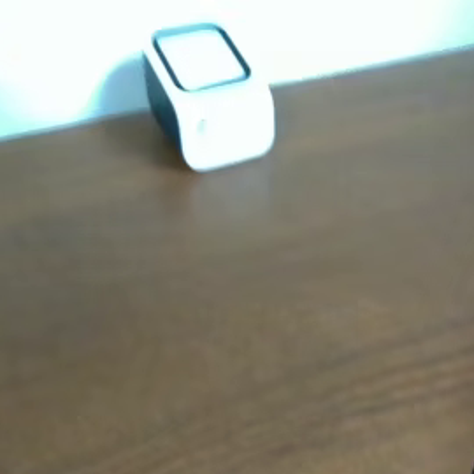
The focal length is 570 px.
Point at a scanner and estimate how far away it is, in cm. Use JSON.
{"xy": [211, 97], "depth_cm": 48.2}
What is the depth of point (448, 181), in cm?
48.9
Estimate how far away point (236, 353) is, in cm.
35.8
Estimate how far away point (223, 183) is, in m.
0.499
